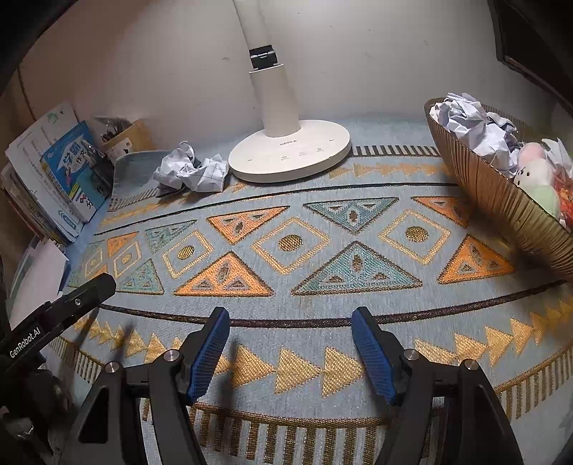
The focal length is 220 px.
The depth at the surface at (121, 338) is 14.7 cm.
Depth-wise, of the surface at (328, 392) and the surface at (357, 229), the nearer is the surface at (328, 392).
The camera is separated from the surface at (365, 154) by 23.2 cm.
The surface at (302, 389) sits 10.5 cm from the camera.
